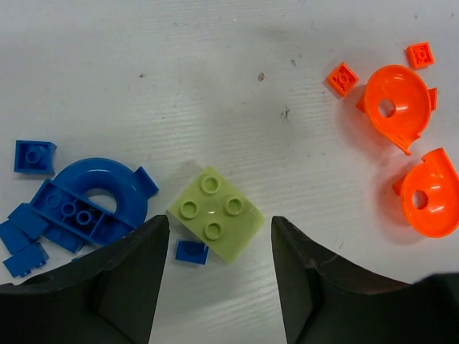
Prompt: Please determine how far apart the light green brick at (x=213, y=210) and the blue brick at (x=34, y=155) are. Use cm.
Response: 9.3 cm

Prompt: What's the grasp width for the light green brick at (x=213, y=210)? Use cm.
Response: 4.3 cm

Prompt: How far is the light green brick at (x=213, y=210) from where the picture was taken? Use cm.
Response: 16.0 cm

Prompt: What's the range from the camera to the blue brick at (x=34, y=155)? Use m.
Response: 0.154 m

